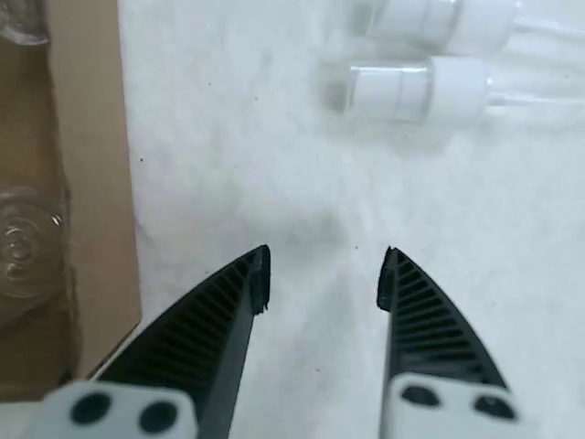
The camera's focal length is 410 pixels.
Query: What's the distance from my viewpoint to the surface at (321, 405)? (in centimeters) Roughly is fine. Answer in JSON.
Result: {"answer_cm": 15}
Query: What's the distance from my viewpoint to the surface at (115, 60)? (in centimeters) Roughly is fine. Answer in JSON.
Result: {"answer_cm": 13}
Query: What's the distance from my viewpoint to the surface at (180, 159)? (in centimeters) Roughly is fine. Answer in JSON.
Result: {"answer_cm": 14}
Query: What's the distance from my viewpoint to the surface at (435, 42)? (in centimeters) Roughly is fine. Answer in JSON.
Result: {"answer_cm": 13}
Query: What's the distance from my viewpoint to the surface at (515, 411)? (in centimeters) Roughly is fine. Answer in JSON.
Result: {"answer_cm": 7}
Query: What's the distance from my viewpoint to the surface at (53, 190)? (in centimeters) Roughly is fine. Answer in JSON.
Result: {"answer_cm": 14}
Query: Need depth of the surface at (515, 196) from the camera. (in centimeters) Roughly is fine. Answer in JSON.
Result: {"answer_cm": 14}
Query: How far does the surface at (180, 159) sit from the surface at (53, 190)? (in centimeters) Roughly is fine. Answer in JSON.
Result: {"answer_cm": 4}
